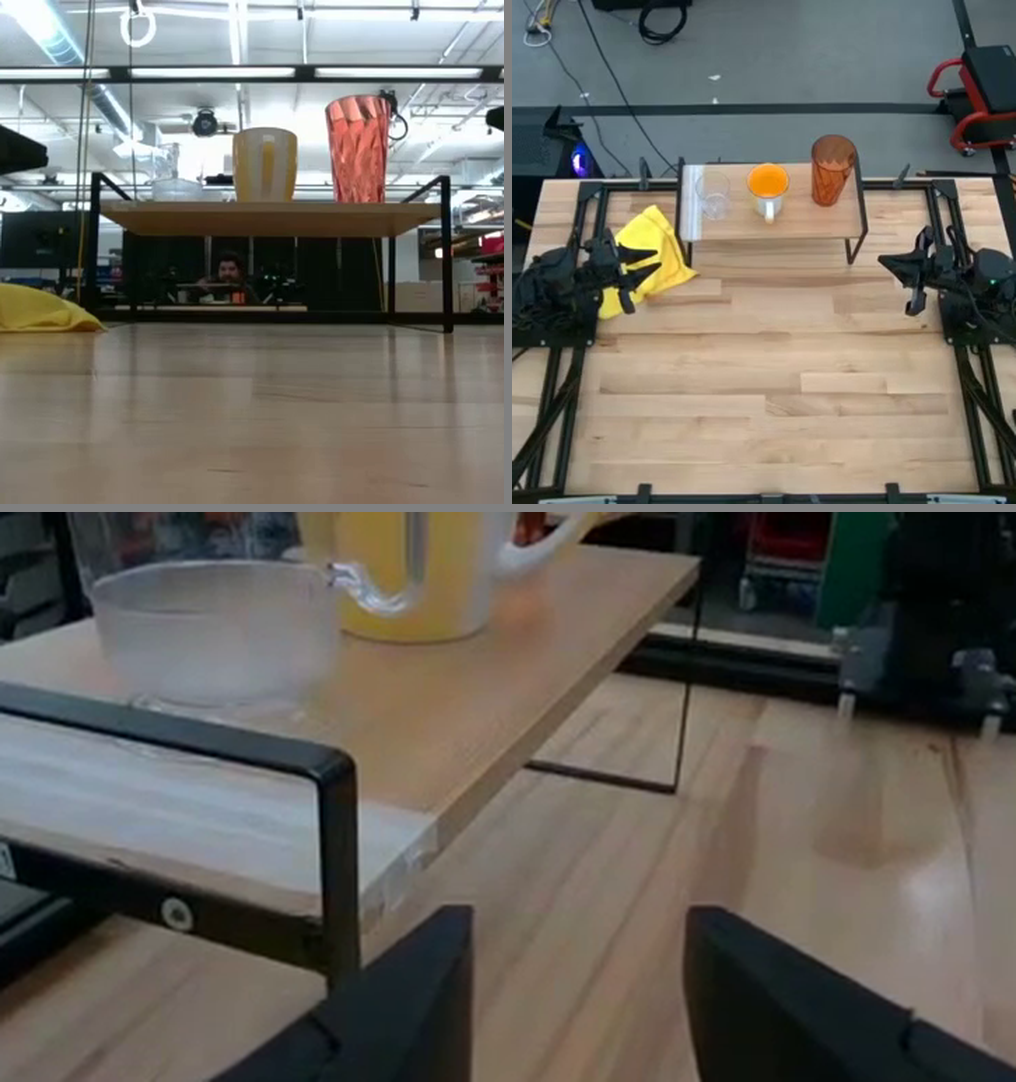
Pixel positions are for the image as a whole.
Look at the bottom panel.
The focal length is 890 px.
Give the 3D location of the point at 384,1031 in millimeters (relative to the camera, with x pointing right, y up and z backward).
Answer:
(-10, -19, -72)

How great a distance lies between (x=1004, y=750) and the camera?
0.652 meters

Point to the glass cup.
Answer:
(226, 576)

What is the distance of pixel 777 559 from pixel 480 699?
3.773 meters

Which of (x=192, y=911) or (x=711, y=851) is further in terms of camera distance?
(x=711, y=851)

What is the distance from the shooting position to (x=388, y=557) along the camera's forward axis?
1.022ft

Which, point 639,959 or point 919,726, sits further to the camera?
point 919,726

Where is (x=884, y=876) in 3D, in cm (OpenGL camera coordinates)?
(20.6, -4.3, -48.0)

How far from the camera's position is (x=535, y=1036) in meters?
0.341

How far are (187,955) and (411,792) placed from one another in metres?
0.201

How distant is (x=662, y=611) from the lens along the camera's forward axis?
42.1 centimetres

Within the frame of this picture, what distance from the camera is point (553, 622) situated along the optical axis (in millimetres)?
367

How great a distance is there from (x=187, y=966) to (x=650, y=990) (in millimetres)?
194

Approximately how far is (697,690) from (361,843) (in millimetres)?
593

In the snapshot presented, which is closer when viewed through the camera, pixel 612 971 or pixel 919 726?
pixel 612 971

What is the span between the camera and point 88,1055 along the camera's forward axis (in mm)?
316

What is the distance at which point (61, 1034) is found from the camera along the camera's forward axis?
0.325 meters

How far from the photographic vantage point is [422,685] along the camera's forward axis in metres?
0.291
